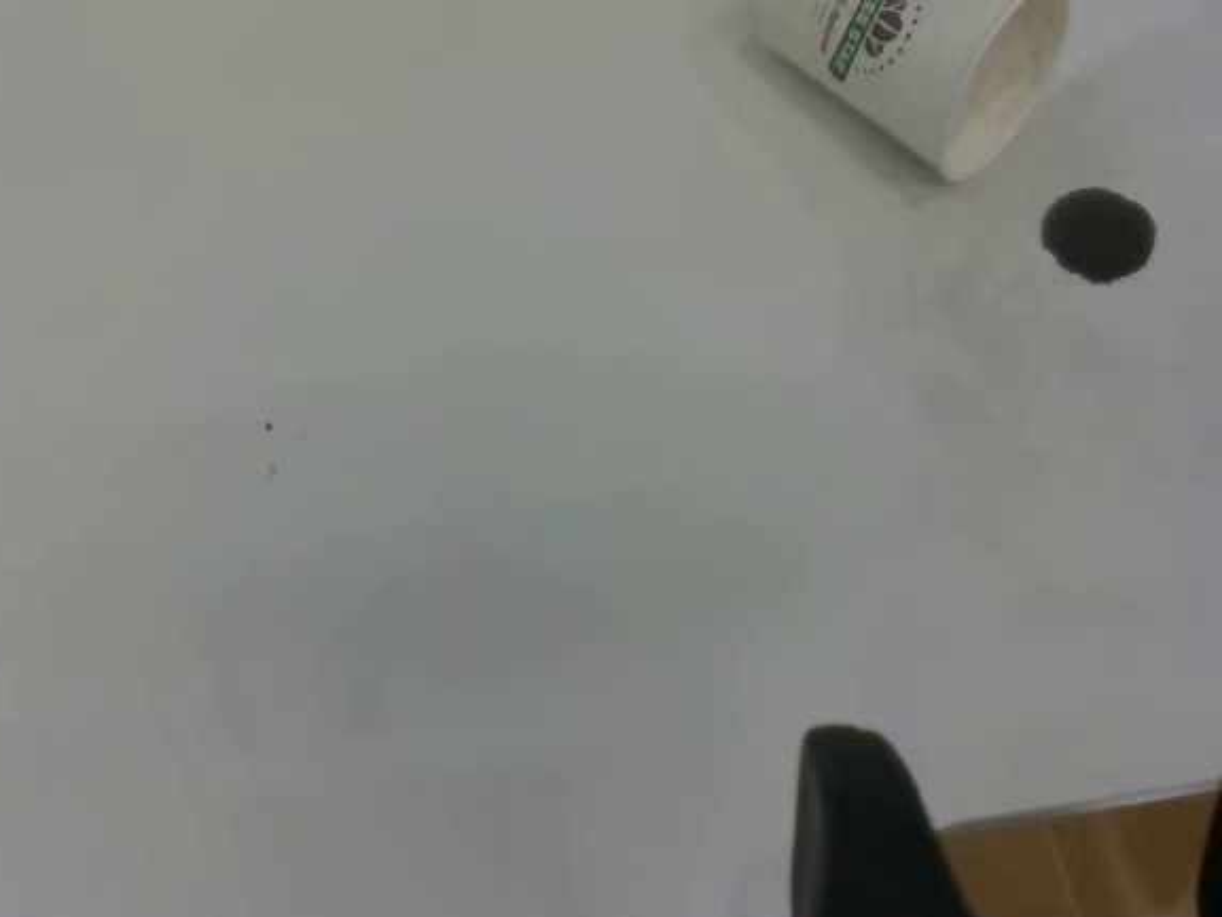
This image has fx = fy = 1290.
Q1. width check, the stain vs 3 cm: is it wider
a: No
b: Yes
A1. b

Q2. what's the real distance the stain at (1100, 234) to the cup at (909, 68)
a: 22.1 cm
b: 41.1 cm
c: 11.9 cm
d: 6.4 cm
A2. c

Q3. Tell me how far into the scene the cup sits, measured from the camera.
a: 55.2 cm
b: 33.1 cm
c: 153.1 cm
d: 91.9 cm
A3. a

